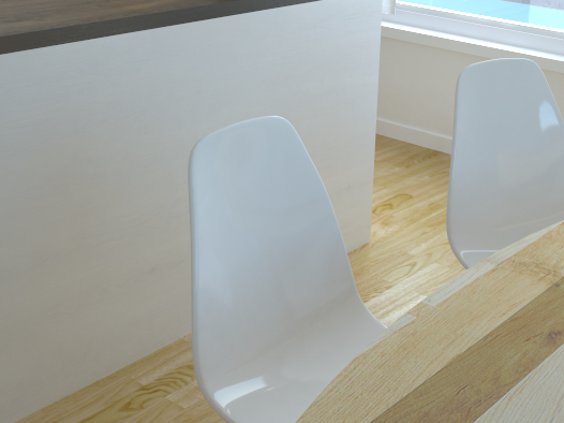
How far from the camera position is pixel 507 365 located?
1311 millimetres

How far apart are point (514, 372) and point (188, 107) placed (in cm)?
148

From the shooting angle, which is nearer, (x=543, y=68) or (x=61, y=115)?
(x=61, y=115)

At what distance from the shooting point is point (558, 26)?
3876 millimetres

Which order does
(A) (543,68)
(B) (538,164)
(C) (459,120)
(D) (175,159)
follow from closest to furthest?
(C) (459,120) → (B) (538,164) → (D) (175,159) → (A) (543,68)

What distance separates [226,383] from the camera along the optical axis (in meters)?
1.69

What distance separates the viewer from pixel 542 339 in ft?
4.51

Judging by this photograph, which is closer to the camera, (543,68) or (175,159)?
(175,159)

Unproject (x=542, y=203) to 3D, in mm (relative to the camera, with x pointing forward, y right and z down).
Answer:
(2338, 647, -17)

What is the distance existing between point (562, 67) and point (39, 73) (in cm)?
233

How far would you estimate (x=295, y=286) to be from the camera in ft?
6.07

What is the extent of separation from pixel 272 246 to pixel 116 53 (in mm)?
800

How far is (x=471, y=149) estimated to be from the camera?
2.22m

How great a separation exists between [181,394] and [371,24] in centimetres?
131

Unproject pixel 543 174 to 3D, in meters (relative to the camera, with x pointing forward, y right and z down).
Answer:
(2.33, 0.65, -0.09)

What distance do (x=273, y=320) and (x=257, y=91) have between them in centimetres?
110

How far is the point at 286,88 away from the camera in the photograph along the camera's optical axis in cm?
286

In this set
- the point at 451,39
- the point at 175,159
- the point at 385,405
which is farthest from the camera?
the point at 451,39

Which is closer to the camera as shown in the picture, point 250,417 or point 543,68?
point 250,417

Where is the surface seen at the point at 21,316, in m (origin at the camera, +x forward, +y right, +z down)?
(2.37, -0.61, 0.24)

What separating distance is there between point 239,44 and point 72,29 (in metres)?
0.56

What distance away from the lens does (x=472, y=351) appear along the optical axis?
1.35 m

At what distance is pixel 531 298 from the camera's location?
1487 mm
